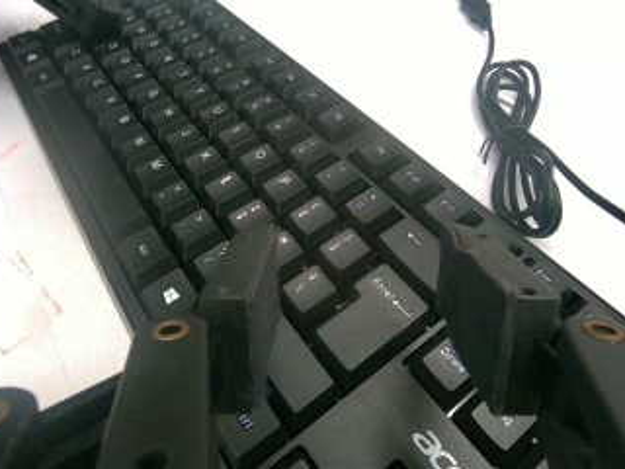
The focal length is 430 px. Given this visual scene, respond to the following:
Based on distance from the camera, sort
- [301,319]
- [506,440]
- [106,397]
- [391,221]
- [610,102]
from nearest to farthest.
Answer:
[106,397] → [506,440] → [301,319] → [391,221] → [610,102]

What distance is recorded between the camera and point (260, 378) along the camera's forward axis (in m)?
0.080

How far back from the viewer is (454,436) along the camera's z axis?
11.4cm

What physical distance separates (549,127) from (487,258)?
0.167 metres

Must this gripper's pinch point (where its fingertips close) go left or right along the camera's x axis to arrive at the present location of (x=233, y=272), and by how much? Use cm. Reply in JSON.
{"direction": "left", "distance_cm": 2.6}

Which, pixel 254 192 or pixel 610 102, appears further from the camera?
pixel 610 102

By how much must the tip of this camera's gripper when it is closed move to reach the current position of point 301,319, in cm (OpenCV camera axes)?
(-1.5, 1.8, 2.2)

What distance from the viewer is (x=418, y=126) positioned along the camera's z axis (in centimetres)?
21.7

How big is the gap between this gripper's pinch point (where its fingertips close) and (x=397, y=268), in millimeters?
37

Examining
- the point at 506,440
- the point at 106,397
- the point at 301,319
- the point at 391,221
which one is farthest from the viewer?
the point at 391,221

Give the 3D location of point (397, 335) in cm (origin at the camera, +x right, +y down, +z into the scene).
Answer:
(2.6, 3.0, 12.8)

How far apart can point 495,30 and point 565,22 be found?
0.161 feet

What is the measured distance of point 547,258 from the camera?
13.9cm

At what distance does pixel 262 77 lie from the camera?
0.701 ft

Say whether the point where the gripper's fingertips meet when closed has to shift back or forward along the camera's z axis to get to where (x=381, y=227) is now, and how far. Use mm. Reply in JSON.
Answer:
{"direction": "forward", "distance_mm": 43}

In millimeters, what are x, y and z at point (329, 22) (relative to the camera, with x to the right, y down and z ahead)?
(11, -140, 280)

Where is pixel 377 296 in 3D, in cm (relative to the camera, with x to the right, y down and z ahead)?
(2.1, 2.0, 13.6)

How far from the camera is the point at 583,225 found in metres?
0.174

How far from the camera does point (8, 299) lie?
0.167m

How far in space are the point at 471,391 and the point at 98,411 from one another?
0.097 meters

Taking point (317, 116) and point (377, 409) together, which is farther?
point (317, 116)

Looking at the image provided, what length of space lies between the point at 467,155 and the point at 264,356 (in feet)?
0.522

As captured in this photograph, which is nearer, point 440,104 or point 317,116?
point 317,116

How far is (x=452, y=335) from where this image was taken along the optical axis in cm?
9.3

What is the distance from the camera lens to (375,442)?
11.4 cm

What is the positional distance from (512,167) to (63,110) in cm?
21.6

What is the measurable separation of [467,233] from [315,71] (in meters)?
0.185
